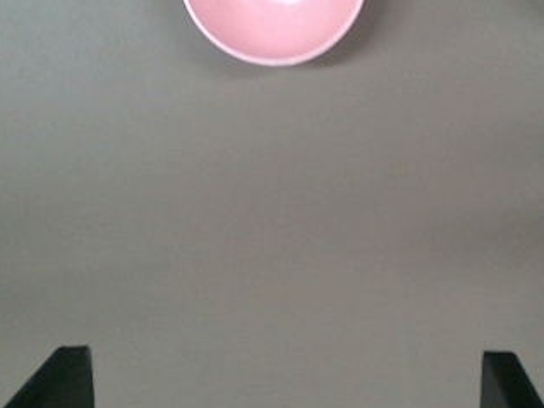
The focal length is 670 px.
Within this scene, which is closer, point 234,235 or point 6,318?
point 234,235

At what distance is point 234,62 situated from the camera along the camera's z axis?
0.530 metres

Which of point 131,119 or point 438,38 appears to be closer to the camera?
point 438,38

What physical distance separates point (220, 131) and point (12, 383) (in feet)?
0.985

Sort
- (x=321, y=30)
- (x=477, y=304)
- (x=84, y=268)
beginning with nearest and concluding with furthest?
(x=321, y=30) → (x=477, y=304) → (x=84, y=268)

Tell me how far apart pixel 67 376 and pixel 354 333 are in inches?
17.54

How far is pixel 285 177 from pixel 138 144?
12.5cm

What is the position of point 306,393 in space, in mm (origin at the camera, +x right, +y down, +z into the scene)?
(31, 161, 591)

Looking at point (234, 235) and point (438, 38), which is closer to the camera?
point (438, 38)

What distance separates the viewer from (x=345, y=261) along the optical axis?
556mm

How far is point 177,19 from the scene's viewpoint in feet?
1.735

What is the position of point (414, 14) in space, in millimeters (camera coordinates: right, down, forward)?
(111, -147, 497)

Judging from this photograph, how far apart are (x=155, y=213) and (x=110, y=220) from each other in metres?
0.040

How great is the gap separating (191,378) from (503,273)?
0.282 meters

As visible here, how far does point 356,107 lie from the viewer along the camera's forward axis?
52.3 centimetres

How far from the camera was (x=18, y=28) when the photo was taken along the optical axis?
0.552 m

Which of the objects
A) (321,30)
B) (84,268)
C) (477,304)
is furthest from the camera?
(84,268)

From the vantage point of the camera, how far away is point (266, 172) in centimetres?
54.8

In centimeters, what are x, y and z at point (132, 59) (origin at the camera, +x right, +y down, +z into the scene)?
(-11.2, -11.9, 54.3)

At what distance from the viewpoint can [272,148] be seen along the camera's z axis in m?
0.542

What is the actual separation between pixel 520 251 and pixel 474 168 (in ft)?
0.257

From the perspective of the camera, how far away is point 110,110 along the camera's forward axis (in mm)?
557

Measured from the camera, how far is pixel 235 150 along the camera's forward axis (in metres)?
0.548
